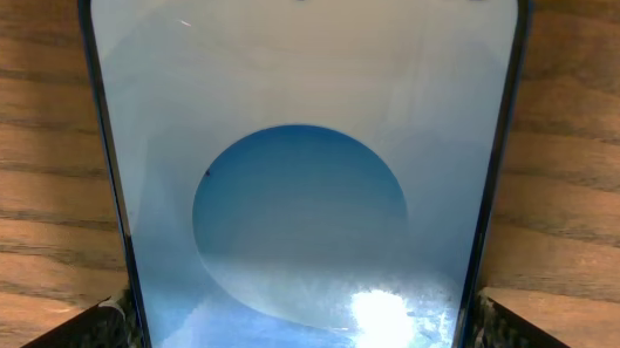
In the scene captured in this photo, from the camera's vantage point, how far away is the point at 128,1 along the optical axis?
0.221 feet

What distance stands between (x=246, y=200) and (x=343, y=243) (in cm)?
2.3

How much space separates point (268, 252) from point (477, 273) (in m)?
0.049

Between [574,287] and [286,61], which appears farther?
[574,287]

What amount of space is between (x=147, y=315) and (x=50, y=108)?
52 millimetres

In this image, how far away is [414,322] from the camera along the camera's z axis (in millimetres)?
90

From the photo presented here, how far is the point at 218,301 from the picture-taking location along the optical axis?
0.290 ft

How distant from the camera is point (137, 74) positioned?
7.1 cm

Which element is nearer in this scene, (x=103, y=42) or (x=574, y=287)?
(x=103, y=42)

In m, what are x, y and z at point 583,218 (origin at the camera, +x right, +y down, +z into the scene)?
(0.062, 0.010, 0.086)

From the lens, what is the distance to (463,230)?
0.083 metres

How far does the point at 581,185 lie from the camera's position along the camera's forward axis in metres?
0.083

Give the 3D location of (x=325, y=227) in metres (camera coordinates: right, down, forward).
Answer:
(0.003, 0.011, 0.081)

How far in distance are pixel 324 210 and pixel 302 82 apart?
1.03 inches

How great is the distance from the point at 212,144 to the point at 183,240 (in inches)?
0.93

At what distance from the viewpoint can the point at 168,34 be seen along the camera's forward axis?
0.225 ft

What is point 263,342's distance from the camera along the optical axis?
0.092 metres

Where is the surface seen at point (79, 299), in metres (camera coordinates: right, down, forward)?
(-0.059, 0.032, 0.095)

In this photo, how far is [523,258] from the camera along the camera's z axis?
8.9cm

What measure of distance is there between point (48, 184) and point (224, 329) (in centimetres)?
5.2
